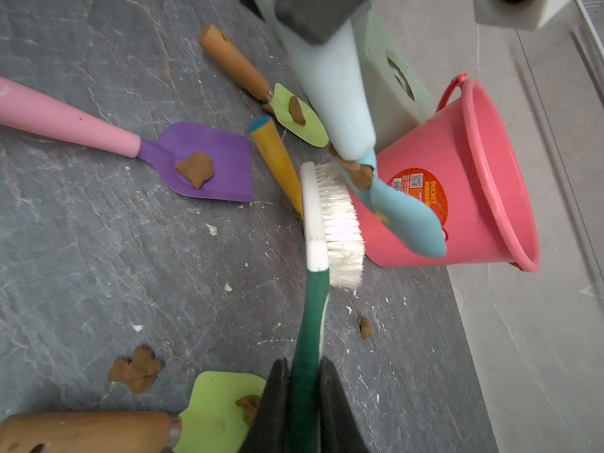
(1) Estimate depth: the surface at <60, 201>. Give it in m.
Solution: 0.172
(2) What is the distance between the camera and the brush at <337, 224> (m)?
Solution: 0.120
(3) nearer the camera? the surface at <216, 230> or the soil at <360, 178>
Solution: soil at <360, 178>
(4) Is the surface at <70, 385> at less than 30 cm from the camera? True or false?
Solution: true
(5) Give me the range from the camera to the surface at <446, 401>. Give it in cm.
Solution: 43.2
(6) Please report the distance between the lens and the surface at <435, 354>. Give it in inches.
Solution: 17.5
